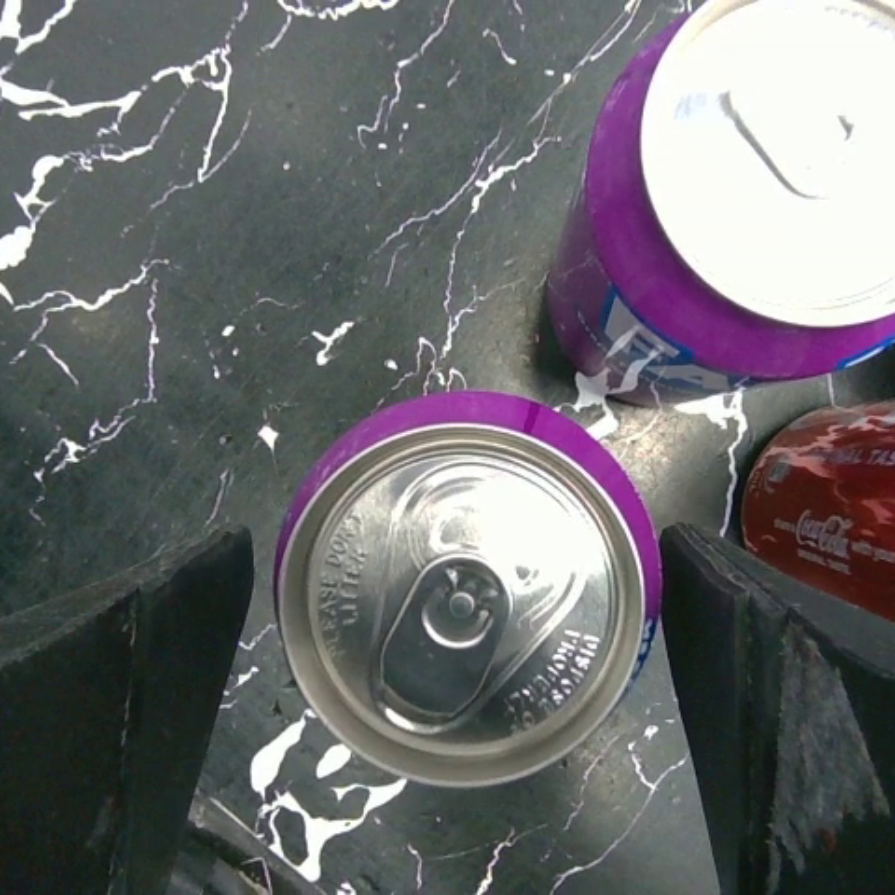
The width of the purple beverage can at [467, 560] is 6.1 centimetres.
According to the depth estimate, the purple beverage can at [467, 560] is 11.0 centimetres from the camera.
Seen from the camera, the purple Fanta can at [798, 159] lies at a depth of 10.6 centimetres.
